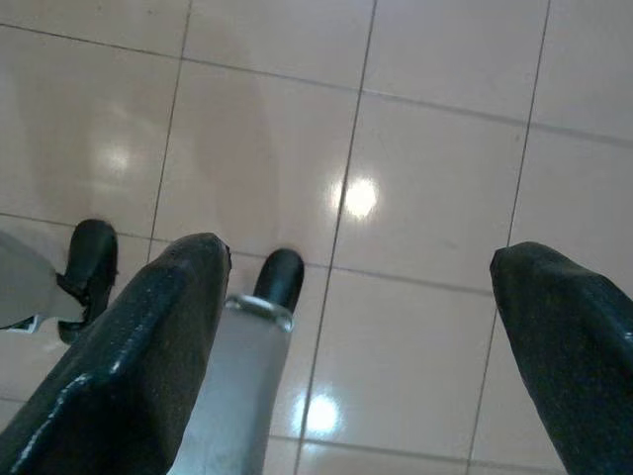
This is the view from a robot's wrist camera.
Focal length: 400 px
1. Which of the spot at pixel (x=353, y=109) and the spot at pixel (x=551, y=322) is at the front, depth-wise?
spot at pixel (x=551, y=322)
2. How far off is the spot at pixel (x=327, y=303) from the spot at pixel (x=468, y=389) (centimeters)? Leave out the unit.
27.4
3. Can you tell if the spot at pixel (x=350, y=127) is more than 130 centimetres away from the camera? Write 1 for yes and 0 for no.
0
4. Is the spot at pixel (x=327, y=303) more than 30 centimetres from where the picture was taken? Write 1 for yes and 0 for no.
1
5. I'm wondering how far the spot at pixel (x=350, y=127) is from the spot at pixel (x=353, y=109). Give it in centimeters. Leave out the unit.
2.8
6. Please tell me the depth of the spot at pixel (x=286, y=218) as seen from the camera. Give it in centimeters. Leave out the unit.
62.7
